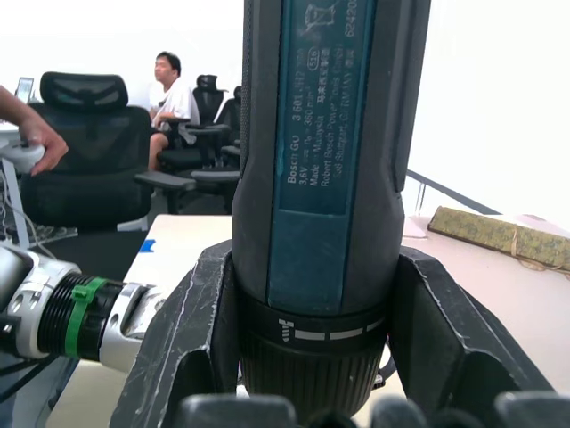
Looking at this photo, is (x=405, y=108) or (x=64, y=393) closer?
(x=405, y=108)

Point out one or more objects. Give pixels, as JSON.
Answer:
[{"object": "person", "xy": [175, 88]}]

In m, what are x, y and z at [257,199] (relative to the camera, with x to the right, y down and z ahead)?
(-0.005, -0.002, 0.066)

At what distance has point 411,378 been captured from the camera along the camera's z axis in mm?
72

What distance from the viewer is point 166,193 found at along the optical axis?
45.57 inches

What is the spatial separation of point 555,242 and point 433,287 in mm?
620

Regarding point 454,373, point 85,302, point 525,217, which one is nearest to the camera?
point 454,373

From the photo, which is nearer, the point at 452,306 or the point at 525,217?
the point at 452,306

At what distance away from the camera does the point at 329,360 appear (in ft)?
0.240

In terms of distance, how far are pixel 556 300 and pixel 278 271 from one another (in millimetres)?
526

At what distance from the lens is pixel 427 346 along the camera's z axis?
0.065 metres

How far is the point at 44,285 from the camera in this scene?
0.224 meters

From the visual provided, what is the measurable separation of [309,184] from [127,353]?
8.29 inches

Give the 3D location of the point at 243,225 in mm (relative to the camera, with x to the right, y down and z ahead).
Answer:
(-8, 3, 70)

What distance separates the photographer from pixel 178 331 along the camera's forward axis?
0.194 ft

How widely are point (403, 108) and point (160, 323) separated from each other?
0.058m

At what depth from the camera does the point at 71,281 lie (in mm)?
234

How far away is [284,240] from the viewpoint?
6.6cm
